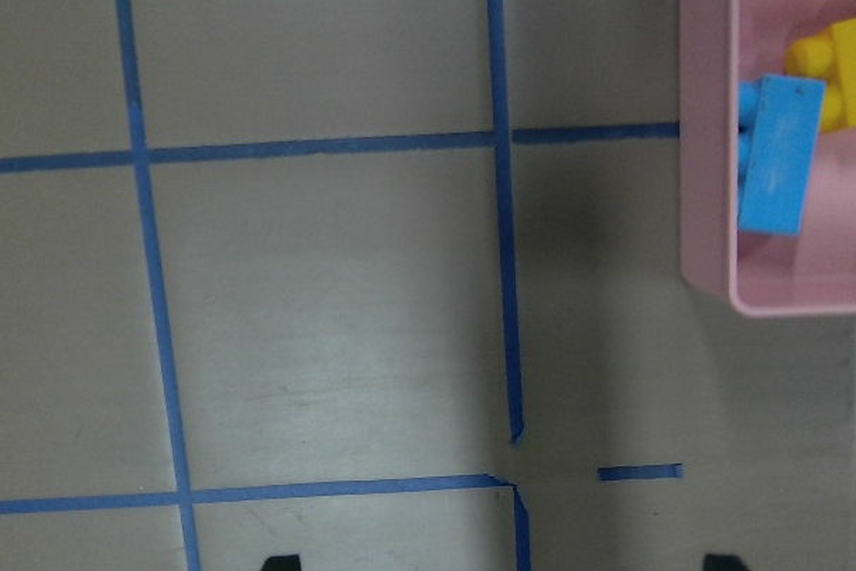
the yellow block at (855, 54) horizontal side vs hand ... right
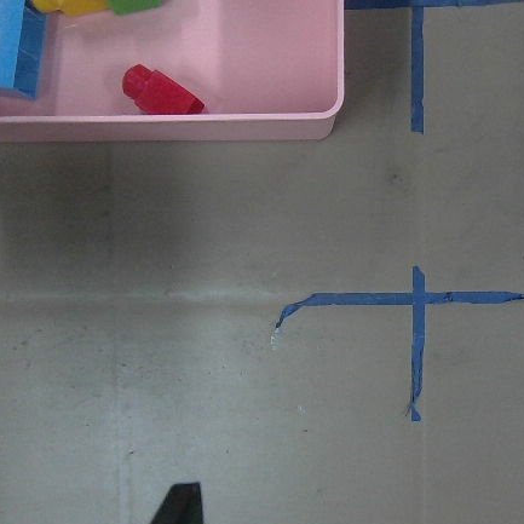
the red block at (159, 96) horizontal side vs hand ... left
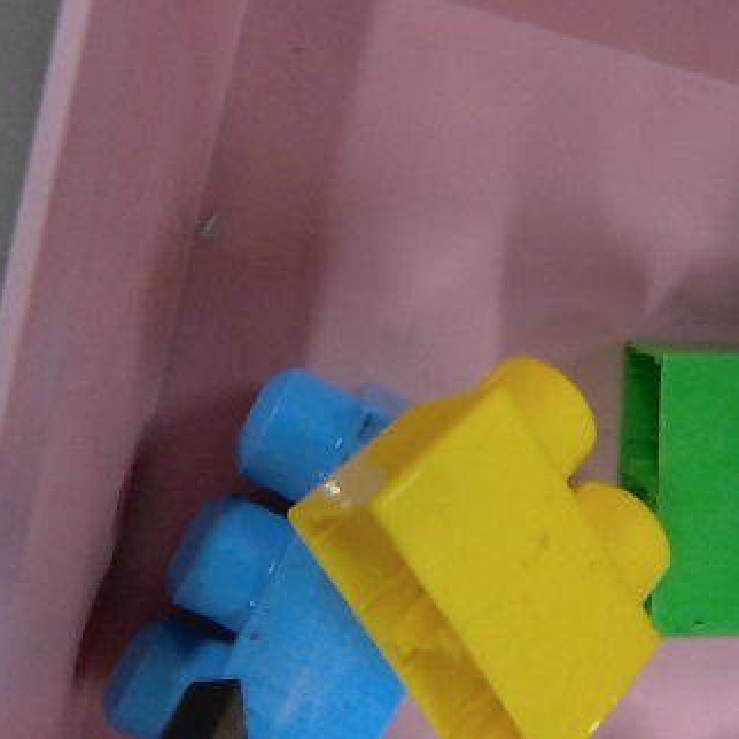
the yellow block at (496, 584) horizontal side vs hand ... left
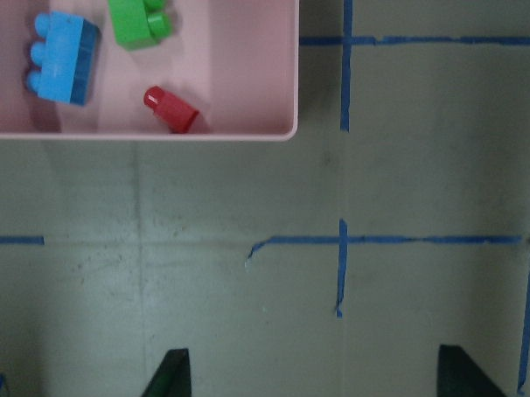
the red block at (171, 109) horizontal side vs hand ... left
